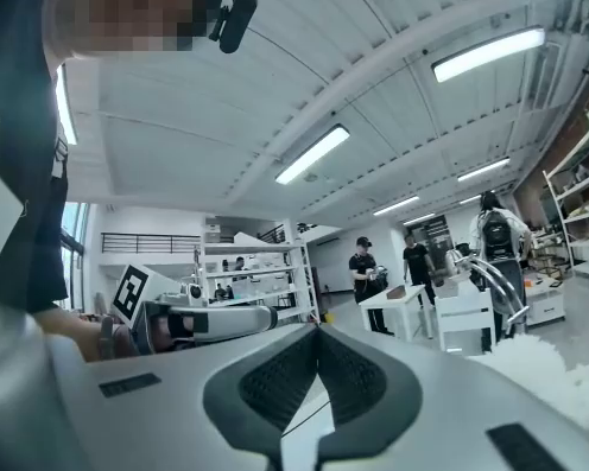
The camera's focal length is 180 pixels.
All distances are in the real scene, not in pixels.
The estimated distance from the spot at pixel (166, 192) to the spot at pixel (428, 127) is 14.1 ft.
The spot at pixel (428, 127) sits 6.4 ft from the camera.
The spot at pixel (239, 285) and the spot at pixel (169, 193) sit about 6.6 ft from each other.
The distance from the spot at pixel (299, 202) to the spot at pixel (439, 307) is 11.7 ft.
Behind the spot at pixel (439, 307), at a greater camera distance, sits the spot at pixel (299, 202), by 10.6 ft.
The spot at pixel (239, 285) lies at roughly 9.6 ft from the camera.
